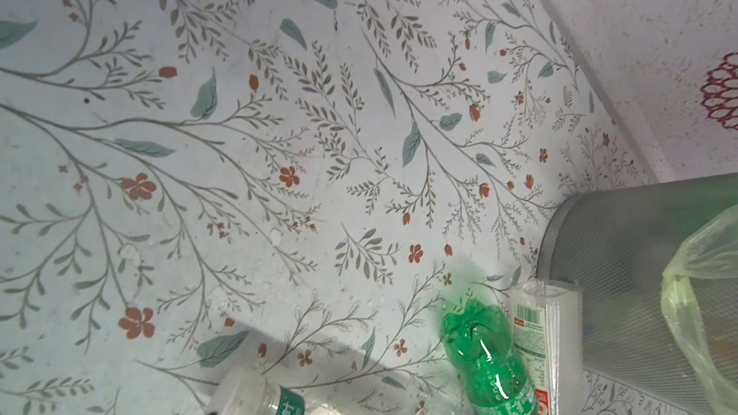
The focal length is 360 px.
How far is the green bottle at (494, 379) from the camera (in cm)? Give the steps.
True size ≈ 5.6 cm
Edges: (466, 391), (525, 368)
Apparent size = √((525 − 466)² + (391 − 368)²) = 63 px
Distance = focal length × true size / apparent size = 360 × 5.6 / 63 = 32.0 cm
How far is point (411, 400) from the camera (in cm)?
33.0
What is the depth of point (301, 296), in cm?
27.2
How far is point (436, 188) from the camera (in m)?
0.342
